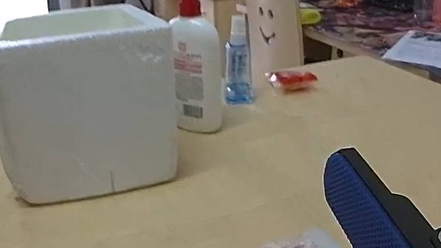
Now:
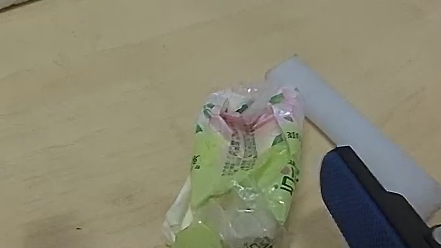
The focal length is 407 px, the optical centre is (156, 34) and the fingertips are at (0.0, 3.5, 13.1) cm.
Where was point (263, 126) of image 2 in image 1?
out of view
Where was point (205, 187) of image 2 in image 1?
out of view
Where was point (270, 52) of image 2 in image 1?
[304, 223]
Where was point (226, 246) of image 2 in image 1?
out of view
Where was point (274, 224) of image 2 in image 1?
out of view
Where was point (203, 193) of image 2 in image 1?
out of view
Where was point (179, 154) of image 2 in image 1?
out of view
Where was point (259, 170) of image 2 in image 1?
out of view
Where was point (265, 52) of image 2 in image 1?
[301, 222]
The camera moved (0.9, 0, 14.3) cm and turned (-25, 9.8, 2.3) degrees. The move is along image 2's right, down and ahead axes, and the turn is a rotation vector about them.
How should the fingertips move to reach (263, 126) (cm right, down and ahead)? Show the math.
Same point in image 1: out of view, so can't triangulate
Depth by eye ≈ 14.1 cm
Right of the camera ≈ 3.9 cm
Down from the camera ≈ 3.4 cm
From the fingertips = (right, down, depth) - fingertips = (3.9, 3.4, 14.1) - (0.0, 3.5, 13.1) = (3.9, -0.1, 1.0) cm
If I closed now, would that point be between the fingertips? maybe
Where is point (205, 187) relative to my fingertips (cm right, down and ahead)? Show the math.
Same point in image 1: out of view, so can't triangulate
Depth by eye ≈ 12.6 cm
Right of the camera ≈ 1.6 cm
Down from the camera ≈ 5.0 cm
From the fingertips = (right, down, depth) - fingertips = (1.6, 5.0, 12.6) - (0.0, 3.5, 13.1) = (1.6, 1.5, -0.5) cm
If I closed now, would that point be between the fingertips? maybe
